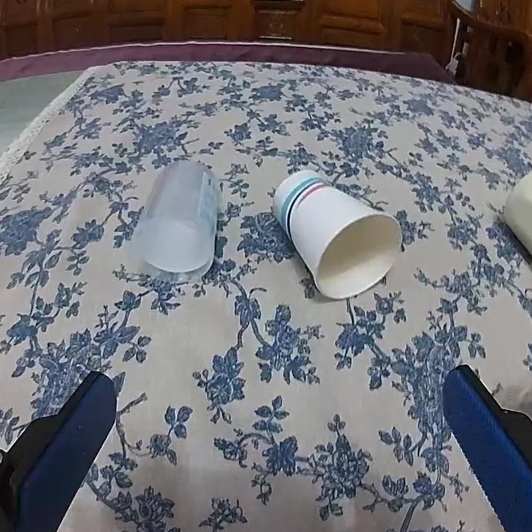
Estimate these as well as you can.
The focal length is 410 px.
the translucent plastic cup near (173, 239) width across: 2.2 in
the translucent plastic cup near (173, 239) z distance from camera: 11.0 in
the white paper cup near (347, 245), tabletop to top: 2.6 in
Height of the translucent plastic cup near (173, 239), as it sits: 2.0 in
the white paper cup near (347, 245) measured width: 2.2 in
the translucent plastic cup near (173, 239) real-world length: 3.6 in
